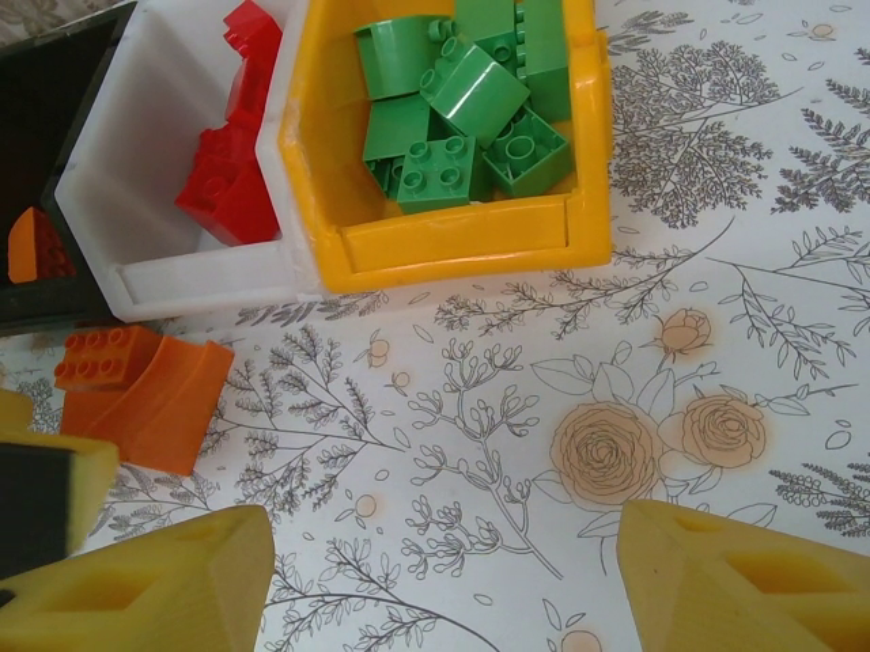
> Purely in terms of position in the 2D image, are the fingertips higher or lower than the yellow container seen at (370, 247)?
lower
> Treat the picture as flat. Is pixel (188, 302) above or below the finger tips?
above
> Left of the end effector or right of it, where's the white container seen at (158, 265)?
left
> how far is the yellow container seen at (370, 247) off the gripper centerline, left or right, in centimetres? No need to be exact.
3 to the left
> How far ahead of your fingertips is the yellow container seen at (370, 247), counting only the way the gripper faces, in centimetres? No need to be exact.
14
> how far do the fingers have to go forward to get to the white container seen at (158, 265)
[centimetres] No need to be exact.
17
